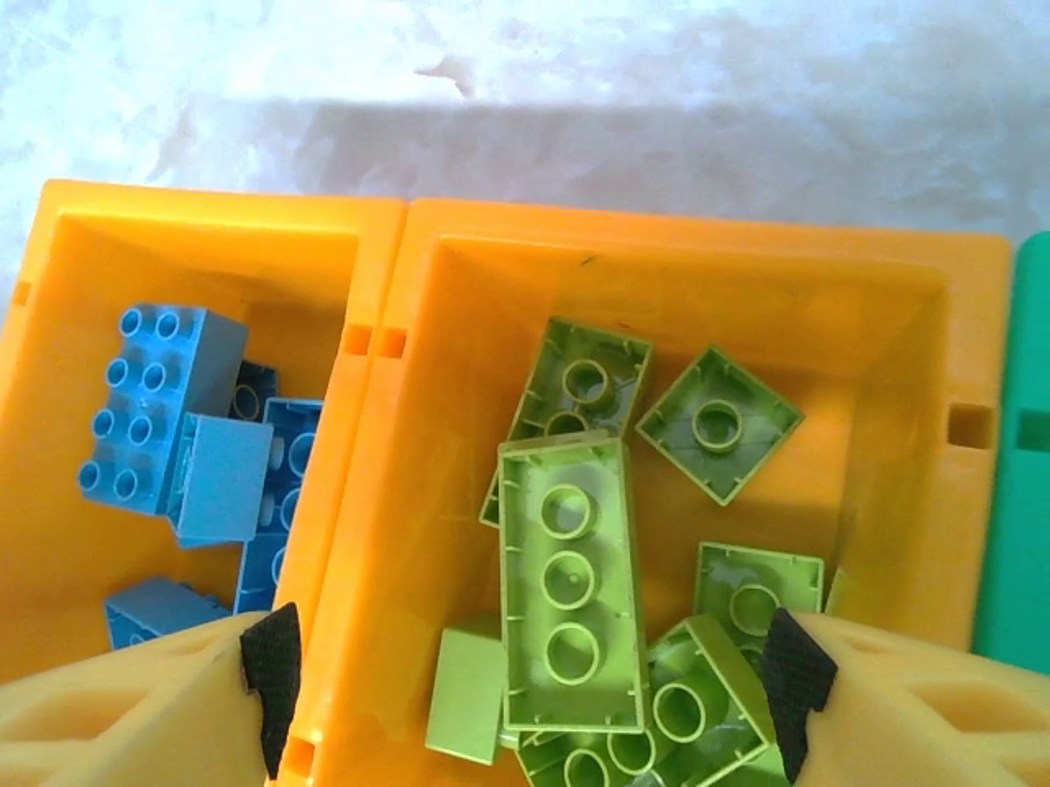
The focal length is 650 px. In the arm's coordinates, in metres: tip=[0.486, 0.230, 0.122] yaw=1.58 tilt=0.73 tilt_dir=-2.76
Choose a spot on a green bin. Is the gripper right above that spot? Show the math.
Green bin: pixel (1021, 494)
Where the gripper would land: (609, 604)
Gap right in the image ≈ 0.075 m
Gap up in the image ≈ 0.021 m
Image right, in the arm's axes = (cos(yaw), sin(yaw)) = (cos(1.58), sin(1.58)) = (-0.009, 1.000)
Image up, in the arm's axes = (-sin(yaw), cos(yaw)) = (-1.000, -0.009)
Move = gap right × image right + gap up × image up = 0.075 × (-0.009, 1.000) + 0.021 × (-1.000, -0.009) = (-0.022, 0.075) m
New position = tip + move = (0.486, 0.230) + (-0.022, 0.075) = (0.464, 0.305) m
Distance to move = √((-0.022)² + 0.075²) = 0.078 m
Lined up (within 0.02 m)? 0.078 ≥ 0.02, so no
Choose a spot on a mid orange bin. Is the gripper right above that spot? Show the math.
Mid orange bin: pixel (689, 264)
Where the gripper would land: (609, 604)
Gap right in the image ≈ 0.025 m
Gap up in the image ≈ 0.069 m
Image right, in the arm's axes = (cos(yaw), sin(yaw)) = (cos(1.58), sin(1.58)) = (-0.009, 1.000)
Image up, in the arm's axes = (-sin(yaw), cos(yaw)) = (-1.000, -0.009)
Move = gap right × image right + gap up × image up = 0.025 × (-0.009, 1.000) + 0.069 × (-1.000, -0.009) = (-0.069, 0.024) m
New position = tip + move = (0.486, 0.230) + (-0.069, 0.024) = (0.417, 0.254) m
Distance to move = √((-0.069)² + 0.024²) = 0.073 m
Lined up (within 0.02 m)? 0.073 ≥ 0.02, so no
